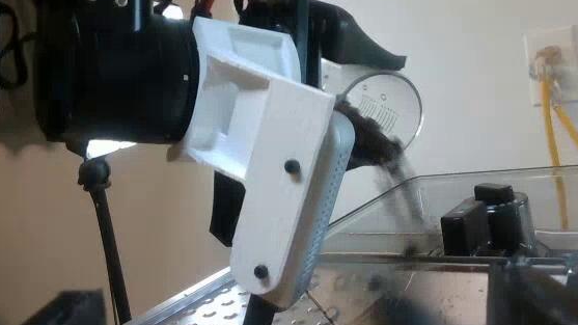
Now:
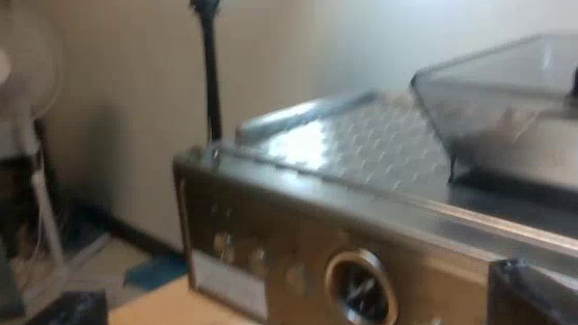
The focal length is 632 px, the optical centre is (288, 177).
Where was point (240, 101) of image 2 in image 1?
[147, 273]
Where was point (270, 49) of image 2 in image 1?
[170, 217]
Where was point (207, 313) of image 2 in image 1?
out of view
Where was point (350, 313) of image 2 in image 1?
out of view
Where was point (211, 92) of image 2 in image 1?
[112, 273]
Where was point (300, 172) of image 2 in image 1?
out of view
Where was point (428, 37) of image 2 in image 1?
hidden
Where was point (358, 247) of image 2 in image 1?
out of view
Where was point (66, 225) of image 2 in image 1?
out of view
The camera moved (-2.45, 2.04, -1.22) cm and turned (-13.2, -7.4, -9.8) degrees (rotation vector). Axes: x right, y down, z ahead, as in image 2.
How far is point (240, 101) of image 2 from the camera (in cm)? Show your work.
Match in image 1: (147, 273)
Lens distortion: small
Corrected for the turn = (147, 273) rotated by (13.2, 7.4, 9.8) degrees = (230, 109)
Disparity in x = 230 − 240 = -10 px
Pixels from centre = 230 − 288 = -58 px
Depth = (focal length × move right − pixels from centre × move ahead) / disparity = (632 × (-2.45) − (-58) × (-1.22)) / (-10) = (-1548.4 − 70.76) / (-10) = -1619.16 / (-10) = 161.9 cm
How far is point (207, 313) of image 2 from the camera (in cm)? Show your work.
Match in image 1: out of view, so can't triangulate
Depth ≈ 81.6 cm
